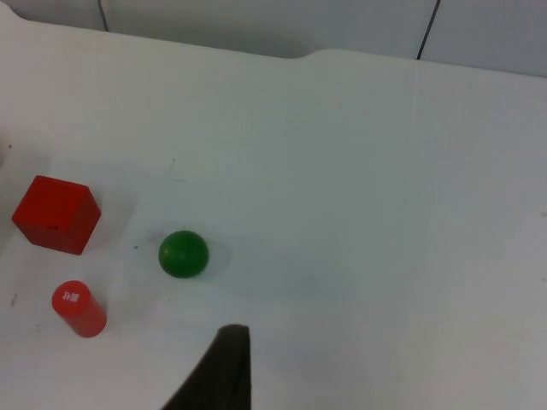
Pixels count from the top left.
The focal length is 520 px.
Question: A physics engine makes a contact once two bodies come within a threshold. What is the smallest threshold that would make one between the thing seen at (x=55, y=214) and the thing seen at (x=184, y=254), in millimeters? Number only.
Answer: 74

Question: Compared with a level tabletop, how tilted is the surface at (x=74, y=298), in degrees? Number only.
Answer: 2

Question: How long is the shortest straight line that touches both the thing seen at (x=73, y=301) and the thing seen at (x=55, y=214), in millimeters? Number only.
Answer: 55

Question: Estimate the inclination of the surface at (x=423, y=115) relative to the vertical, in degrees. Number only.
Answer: 90

